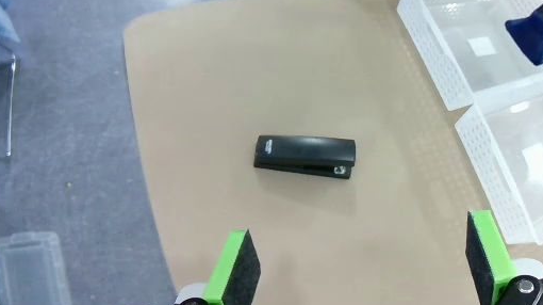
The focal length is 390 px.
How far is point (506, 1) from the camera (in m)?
0.692
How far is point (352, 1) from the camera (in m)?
0.599
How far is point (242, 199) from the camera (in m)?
0.439
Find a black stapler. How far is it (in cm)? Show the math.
Position in the image: (292, 154)
Edges: (255, 150), (355, 160)
Size in pixels = √((355 - 255)² + (160 - 150)²) = 100 px
Physical size ≈ 11.3 cm
Depth = focal length × physical size / size in pixels = 390 × 11.3 / 100 = 44.1 cm
